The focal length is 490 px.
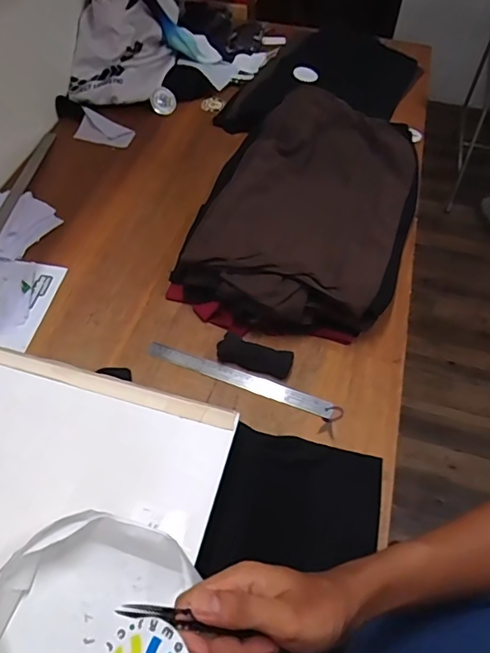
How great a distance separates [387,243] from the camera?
0.998 metres

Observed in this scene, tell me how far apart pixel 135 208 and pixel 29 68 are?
0.483 m

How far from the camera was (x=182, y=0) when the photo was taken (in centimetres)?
129.3

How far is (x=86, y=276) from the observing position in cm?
94.3

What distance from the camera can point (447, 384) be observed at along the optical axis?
5.622 ft

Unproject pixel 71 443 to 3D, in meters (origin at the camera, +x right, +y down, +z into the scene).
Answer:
(-0.204, 0.138, 0.579)

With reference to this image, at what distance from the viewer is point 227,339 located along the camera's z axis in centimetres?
83.1

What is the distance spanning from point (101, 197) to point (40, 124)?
1.104ft

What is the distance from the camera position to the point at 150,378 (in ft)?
2.702

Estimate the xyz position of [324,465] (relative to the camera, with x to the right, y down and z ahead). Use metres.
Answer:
(0.113, 0.199, 0.702)

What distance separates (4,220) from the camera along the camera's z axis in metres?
1.003

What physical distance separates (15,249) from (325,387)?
0.643m

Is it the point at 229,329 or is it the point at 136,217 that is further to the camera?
the point at 136,217

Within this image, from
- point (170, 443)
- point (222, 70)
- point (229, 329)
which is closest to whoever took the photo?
point (170, 443)

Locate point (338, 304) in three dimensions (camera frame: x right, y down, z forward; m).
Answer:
(0.153, -0.036, 0.806)

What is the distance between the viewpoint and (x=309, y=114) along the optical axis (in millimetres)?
1026

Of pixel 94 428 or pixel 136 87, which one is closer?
pixel 94 428

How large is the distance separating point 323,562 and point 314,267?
17.36 inches

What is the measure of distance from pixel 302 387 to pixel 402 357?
0.626 ft

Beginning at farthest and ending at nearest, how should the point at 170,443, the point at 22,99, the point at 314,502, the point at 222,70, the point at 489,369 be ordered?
the point at 489,369
the point at 222,70
the point at 22,99
the point at 314,502
the point at 170,443

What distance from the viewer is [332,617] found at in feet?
1.079

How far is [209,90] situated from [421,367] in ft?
3.740

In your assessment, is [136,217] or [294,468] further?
[136,217]
